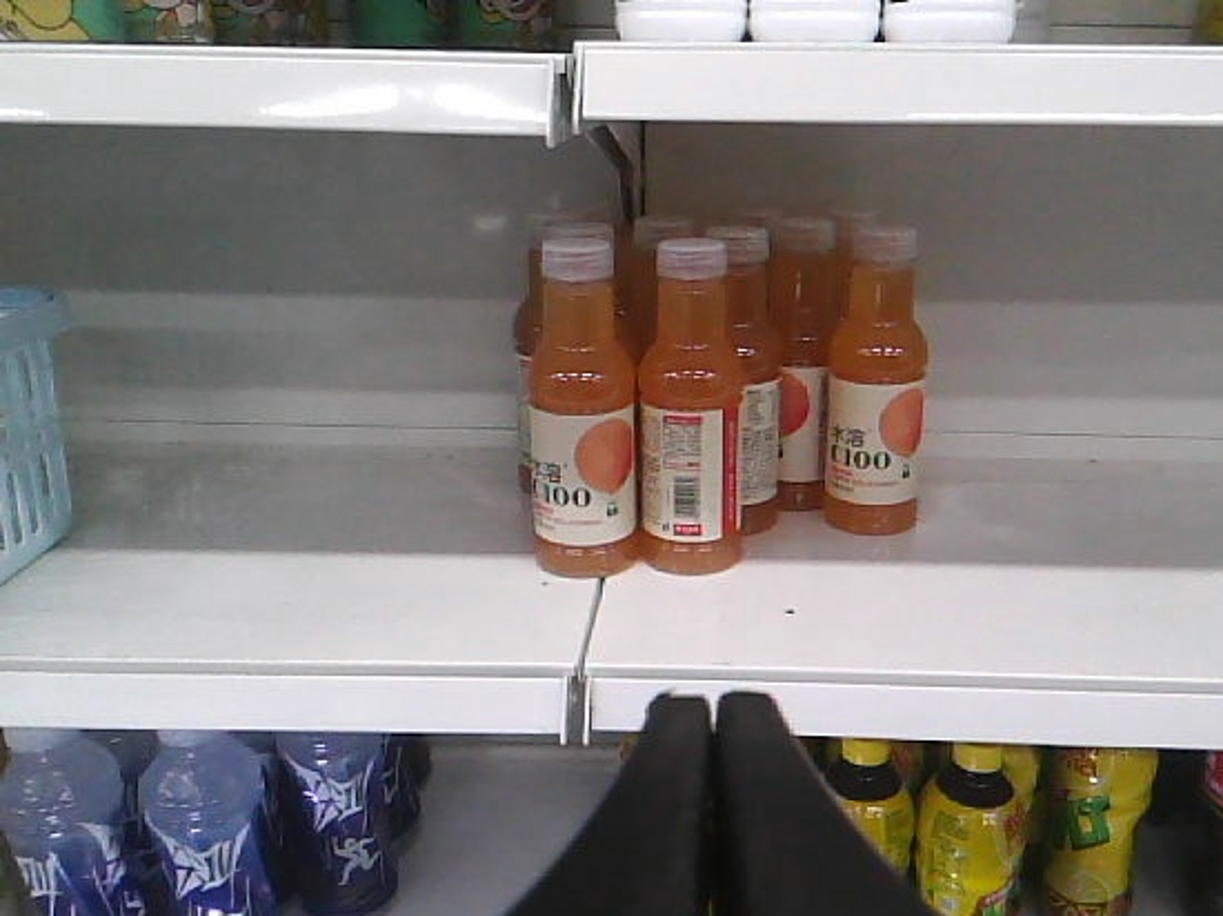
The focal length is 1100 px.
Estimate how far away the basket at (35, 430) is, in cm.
65.8
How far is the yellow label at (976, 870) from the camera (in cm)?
66.5
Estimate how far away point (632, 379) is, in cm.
64.1
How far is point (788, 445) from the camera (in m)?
0.748
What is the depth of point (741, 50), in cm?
44.8
